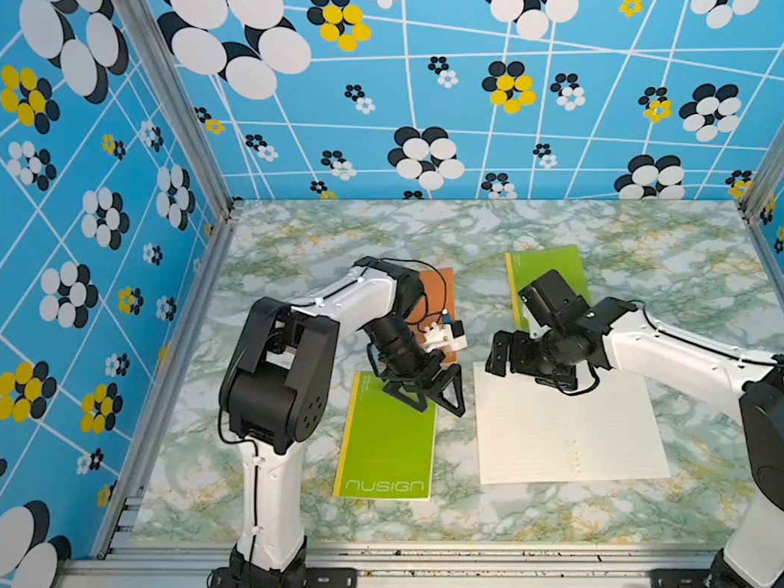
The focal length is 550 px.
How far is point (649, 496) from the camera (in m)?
0.84
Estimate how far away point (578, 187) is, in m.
1.24
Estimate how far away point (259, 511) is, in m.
0.60
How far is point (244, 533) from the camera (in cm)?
62.8
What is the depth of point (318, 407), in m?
0.57
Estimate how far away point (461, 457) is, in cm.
87.8
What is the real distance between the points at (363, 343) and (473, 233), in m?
0.34
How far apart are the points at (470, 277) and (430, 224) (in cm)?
16.5
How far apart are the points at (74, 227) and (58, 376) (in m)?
0.21
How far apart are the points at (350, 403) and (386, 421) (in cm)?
7.7
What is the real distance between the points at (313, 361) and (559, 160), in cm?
79.8
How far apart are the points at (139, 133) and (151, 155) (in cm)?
5.2
